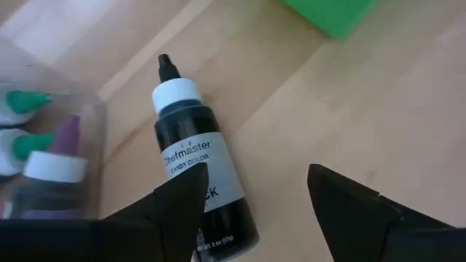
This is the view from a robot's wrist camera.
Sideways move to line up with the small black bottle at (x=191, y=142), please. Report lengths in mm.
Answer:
Looks like 31 mm to the left.
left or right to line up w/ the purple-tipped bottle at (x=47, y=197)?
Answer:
Left, judging by the image.
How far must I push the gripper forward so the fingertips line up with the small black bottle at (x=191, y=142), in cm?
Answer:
Around 1 cm to go.
